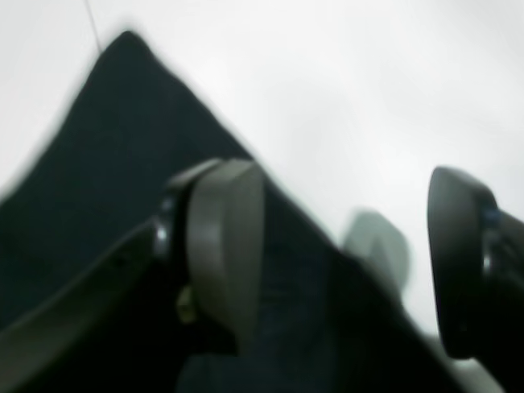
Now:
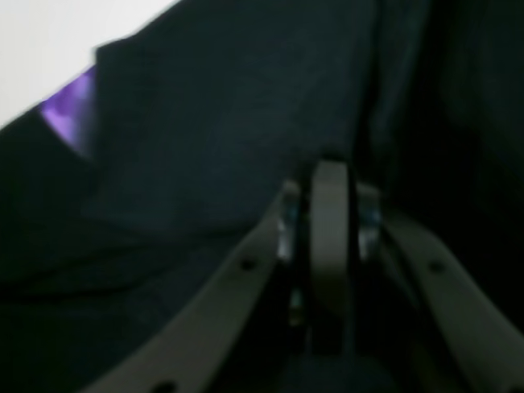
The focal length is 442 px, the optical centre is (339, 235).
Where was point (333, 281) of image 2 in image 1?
moved
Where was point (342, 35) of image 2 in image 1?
out of view
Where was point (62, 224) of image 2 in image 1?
out of view
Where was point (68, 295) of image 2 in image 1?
out of view
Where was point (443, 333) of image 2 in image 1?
on the gripper
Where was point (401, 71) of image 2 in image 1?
out of view
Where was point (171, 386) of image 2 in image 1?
on the gripper
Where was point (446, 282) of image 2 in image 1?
on the gripper
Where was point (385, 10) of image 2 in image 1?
out of view
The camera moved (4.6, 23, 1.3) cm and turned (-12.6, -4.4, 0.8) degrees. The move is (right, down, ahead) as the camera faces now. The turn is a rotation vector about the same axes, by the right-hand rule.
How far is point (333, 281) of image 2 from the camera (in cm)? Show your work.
Same point in image 1: it moved, so can't triangulate
Estimated depth ~ 9.3 cm
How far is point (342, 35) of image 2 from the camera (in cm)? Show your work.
Same point in image 1: out of view, so can't triangulate
Estimated depth ~ 16.0 cm
